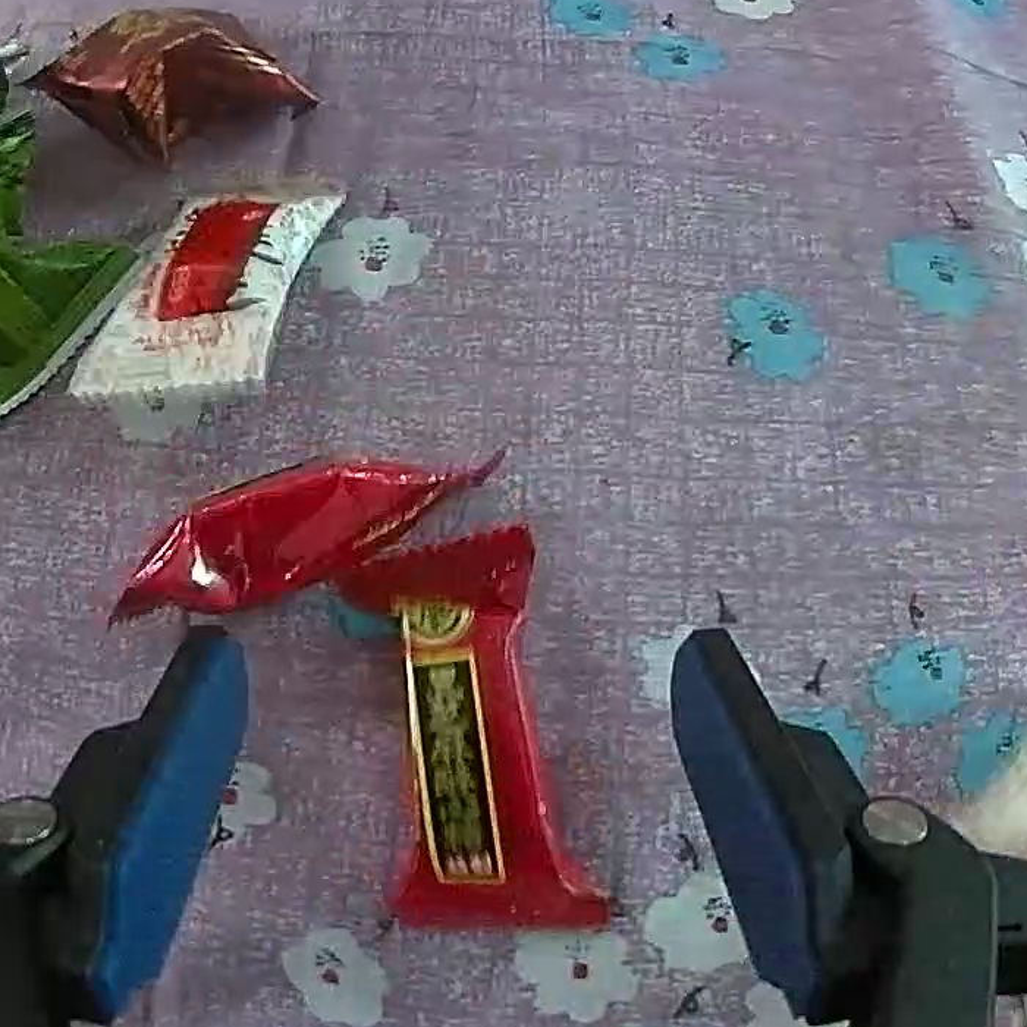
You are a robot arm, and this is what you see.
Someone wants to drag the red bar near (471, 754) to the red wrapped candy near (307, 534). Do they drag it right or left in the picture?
left

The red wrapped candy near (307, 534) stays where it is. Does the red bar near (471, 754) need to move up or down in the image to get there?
up

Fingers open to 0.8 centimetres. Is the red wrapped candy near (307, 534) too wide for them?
yes

